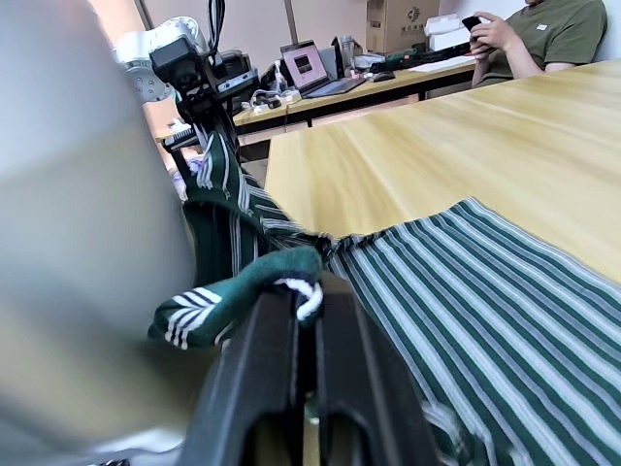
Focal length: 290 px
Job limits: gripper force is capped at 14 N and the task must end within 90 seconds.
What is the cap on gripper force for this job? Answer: 14 N
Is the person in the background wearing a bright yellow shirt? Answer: No, the person's shirt is dark green.
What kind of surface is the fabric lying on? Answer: It is lying on a light wood-grain tabletop.
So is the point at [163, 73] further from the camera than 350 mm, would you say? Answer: No.
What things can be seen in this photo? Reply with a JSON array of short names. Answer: ["striped cloth", "gripper jaws", "robot arm", "wooden table", "laptop", "cardboard box", "computer mouse", "cables", "person holding a phone"]
